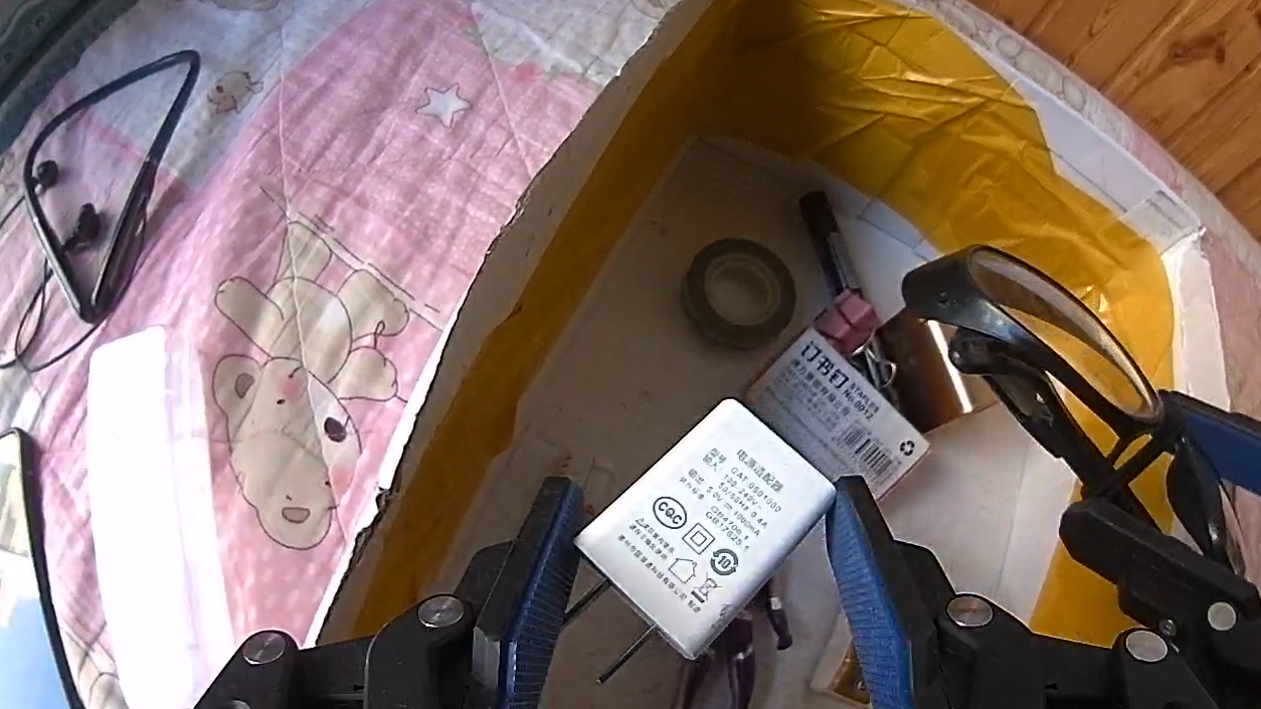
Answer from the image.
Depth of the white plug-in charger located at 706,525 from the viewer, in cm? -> 10.5 centimetres
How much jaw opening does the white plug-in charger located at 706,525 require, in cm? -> 2.9 centimetres
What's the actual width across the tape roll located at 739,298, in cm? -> 4.7 centimetres
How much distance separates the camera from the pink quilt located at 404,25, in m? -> 0.282 metres
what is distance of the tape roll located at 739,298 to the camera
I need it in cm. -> 25.8 centimetres
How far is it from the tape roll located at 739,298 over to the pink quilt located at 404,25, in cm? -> 23.5 centimetres
